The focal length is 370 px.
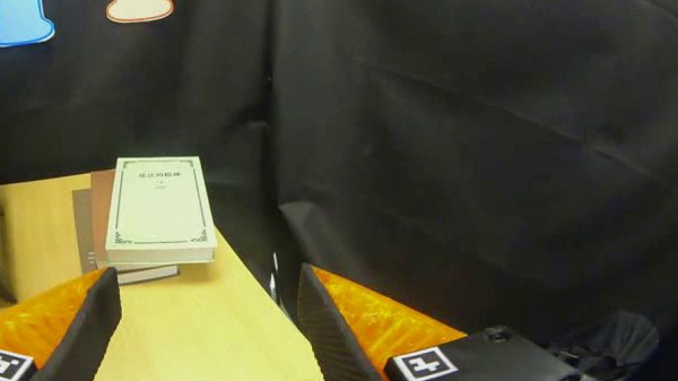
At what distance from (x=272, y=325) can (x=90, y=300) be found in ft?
1.64

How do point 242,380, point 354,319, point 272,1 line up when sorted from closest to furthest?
point 354,319, point 242,380, point 272,1

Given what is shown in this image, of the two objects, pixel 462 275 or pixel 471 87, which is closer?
pixel 471 87

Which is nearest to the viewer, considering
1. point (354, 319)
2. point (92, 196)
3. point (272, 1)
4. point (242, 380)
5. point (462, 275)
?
point (354, 319)

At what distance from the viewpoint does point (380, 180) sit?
90.5cm

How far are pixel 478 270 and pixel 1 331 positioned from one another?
3.224 feet

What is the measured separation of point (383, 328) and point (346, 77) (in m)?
0.79

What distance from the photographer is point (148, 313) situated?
0.50 m

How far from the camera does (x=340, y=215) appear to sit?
0.97m

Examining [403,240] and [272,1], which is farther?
[403,240]

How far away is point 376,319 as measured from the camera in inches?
4.65

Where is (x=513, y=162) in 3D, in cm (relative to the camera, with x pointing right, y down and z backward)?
(41.3, -4.8, -76.8)

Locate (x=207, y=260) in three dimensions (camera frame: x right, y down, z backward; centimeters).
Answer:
(-19.8, 13.1, -53.7)

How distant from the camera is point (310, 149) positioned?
898 mm

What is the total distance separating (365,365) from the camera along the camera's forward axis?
0.09 metres

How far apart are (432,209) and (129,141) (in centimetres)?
77.1

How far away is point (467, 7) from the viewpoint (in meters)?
0.66

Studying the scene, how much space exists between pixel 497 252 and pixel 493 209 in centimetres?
13.7

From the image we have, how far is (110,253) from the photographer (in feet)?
1.49

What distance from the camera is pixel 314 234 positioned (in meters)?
0.97

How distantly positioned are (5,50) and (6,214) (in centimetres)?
39.7

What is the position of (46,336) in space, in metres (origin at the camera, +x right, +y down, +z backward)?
(-0.078, 0.057, -0.074)
